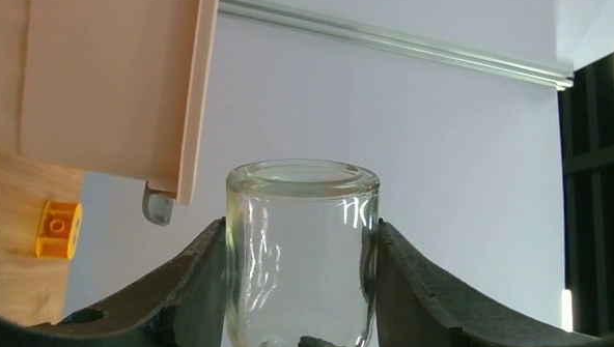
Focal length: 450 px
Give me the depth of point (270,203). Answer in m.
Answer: It's 0.119m away.
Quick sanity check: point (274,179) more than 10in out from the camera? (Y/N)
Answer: N.
